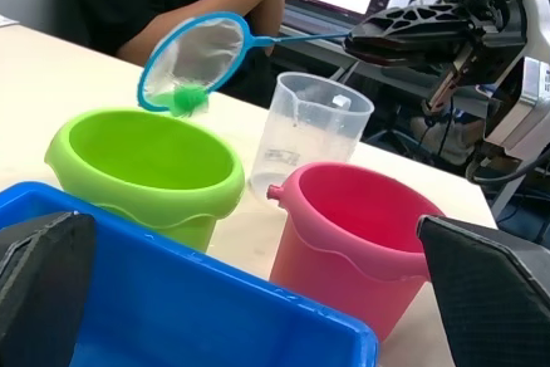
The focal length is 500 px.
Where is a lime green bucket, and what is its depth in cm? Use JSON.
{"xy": [157, 170], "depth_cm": 37.3}
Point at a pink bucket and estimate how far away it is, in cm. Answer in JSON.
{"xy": [349, 255], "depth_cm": 28.4}
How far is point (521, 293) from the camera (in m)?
0.066
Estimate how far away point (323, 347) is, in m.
0.242
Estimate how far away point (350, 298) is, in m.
0.299
